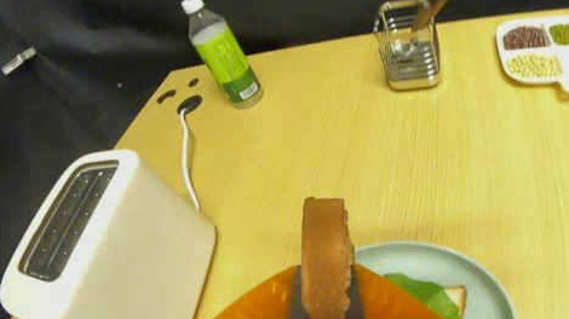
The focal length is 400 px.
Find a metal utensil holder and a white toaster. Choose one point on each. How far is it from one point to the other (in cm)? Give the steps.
Metal utensil holder: pixel (407, 41), depth ≈ 50.4 cm
White toaster: pixel (108, 259), depth ≈ 25.9 cm
Gap across the image ≈ 36.6 cm
Depth gap = 50.4 − 25.9 = 24.5 cm
Straight-line distance = √(gap across the image² + depth gap²) = √(36.6² + 24.5²) = 44.0 cm
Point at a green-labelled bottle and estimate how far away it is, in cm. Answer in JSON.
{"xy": [225, 52], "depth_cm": 59.8}
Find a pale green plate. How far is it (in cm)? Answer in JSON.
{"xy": [489, 289], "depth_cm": 28.2}
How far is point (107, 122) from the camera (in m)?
1.046
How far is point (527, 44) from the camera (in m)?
0.515
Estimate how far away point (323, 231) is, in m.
0.132
